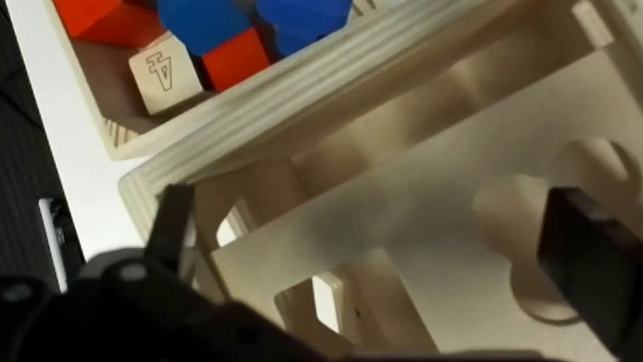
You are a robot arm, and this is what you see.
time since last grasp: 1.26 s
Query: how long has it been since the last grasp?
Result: it's been 1.26 s since the last grasp.
Query: Camera distance of the surface at [393, 247]? Report lengths in centimeters.
Result: approx. 17.2 cm
Query: How far back from the lens is the surface at [594, 101]? Report lengths in centimeters.
Result: approx. 15.4 cm
Query: how far away is the lid at [423, 195] from the camera in this shot
Report lengths in centimeters.
Result: approx. 16.9 cm
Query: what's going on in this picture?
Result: a dark gripper is over a light wooden box with cutout holes in its panel, next to a compartment of red, blue and plain wooden blocks on a white surface.
Query: Give me the difference in range between the surface at [96, 118] and the surface at [422, 248], the first being farther. Report lengths in centimeters.
Result: approx. 10.0 cm
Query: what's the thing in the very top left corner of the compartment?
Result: a red block
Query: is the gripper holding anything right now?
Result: no, its jaws are open with nothing between them that i can see.
